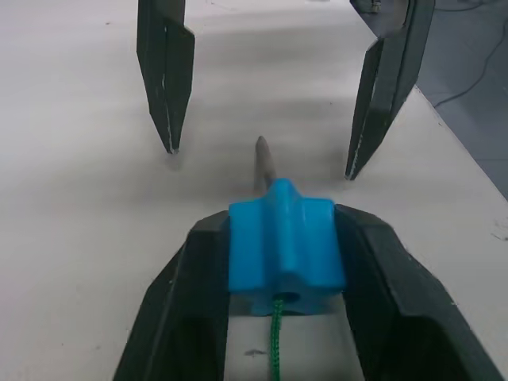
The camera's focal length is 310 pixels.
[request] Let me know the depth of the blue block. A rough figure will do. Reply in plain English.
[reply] It's 7 centimeters away.
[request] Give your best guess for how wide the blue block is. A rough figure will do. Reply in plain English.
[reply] It's about 3 centimeters across.
